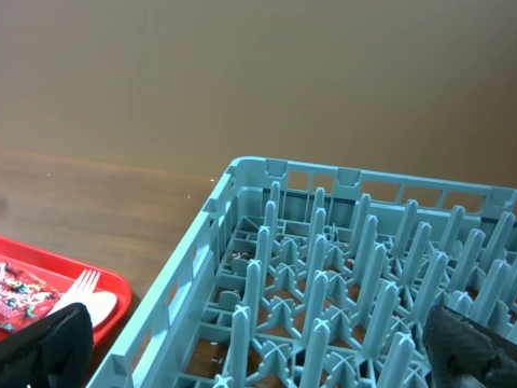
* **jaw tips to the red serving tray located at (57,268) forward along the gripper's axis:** 23.5 centimeters.
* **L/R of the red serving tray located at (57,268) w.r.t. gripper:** Left.
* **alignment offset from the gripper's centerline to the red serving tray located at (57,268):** 21.9 centimeters left / 16.0 centimeters down.
